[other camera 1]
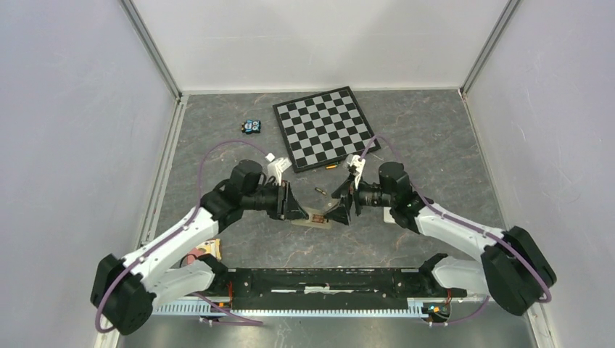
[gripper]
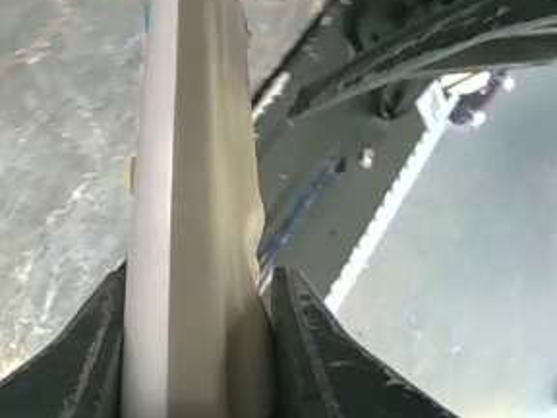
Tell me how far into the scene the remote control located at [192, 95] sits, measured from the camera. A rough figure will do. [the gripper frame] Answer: roughly 15 cm
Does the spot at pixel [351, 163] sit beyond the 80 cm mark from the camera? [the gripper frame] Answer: nope
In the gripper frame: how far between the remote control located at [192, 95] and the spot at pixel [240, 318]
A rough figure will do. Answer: roughly 5 cm
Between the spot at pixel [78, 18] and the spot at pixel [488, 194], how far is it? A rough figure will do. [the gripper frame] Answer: roughly 37 cm
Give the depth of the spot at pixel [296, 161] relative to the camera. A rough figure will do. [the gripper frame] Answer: roughly 41 cm
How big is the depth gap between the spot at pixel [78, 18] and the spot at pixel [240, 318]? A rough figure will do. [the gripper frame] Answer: roughly 18 cm
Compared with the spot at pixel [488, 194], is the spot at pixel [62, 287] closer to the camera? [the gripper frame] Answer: yep
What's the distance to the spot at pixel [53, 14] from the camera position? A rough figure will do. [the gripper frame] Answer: roughly 29 cm
